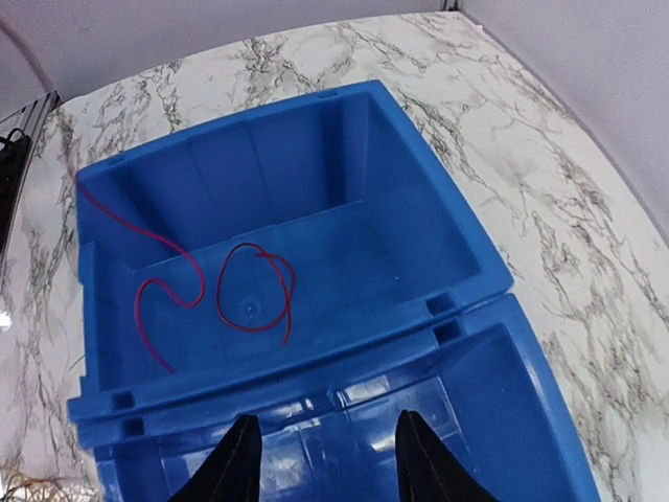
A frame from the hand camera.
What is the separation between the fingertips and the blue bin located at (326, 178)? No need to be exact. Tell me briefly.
20 centimeters from the fingertips.
